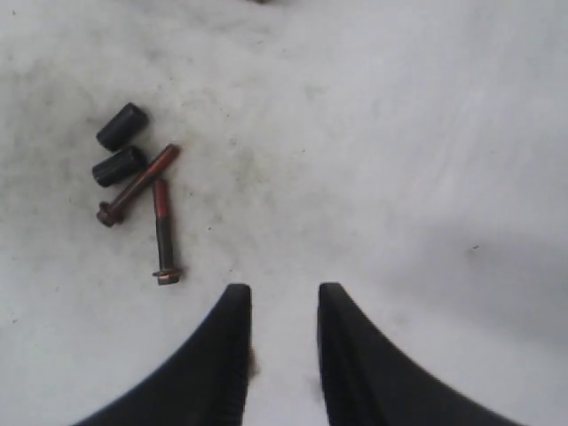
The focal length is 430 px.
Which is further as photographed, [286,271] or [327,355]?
[286,271]

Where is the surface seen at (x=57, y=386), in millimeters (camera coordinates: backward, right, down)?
(-346, -179, 153)

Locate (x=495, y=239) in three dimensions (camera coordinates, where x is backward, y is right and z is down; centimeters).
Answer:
(-27.8, 13.4, 2.9)

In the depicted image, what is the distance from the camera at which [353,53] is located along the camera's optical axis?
0.29m

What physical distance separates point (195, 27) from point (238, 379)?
0.28m

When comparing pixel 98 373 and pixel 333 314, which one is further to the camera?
pixel 98 373

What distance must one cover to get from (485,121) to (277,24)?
0.15 metres

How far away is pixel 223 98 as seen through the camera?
310 mm

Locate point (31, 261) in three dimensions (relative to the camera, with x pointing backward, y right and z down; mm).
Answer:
(-347, -200, 54)

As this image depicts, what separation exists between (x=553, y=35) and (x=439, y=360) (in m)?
0.21

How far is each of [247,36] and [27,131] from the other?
0.622 ft

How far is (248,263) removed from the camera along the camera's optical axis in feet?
1.02

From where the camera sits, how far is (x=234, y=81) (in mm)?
308

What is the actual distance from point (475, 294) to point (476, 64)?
14.6cm

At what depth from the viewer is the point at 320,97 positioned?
29.6cm

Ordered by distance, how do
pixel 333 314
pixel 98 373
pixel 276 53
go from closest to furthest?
1. pixel 333 314
2. pixel 276 53
3. pixel 98 373

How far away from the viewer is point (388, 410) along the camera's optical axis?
63mm

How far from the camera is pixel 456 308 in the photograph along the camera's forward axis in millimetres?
284

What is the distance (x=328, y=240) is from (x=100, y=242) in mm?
175

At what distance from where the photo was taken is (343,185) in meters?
0.30

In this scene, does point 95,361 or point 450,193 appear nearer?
point 450,193

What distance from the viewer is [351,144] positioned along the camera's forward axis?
294mm

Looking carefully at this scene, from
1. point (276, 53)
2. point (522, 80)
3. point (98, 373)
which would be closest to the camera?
point (522, 80)
